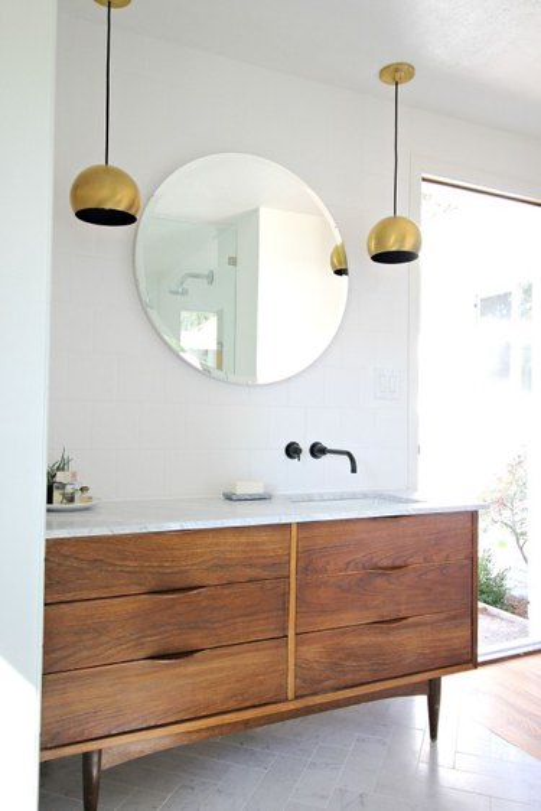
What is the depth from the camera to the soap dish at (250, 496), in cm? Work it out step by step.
Edge pixels: (222, 496), (271, 496)
Actual size across the view ≈ 17.7 cm
Size in pixels = 271 − 222 = 49 px
Focal length ≈ 620 px
Distance from the camera = focal length × actual size ÷ size in pixels = 620 × 17.7 ÷ 49 = 224.0 cm
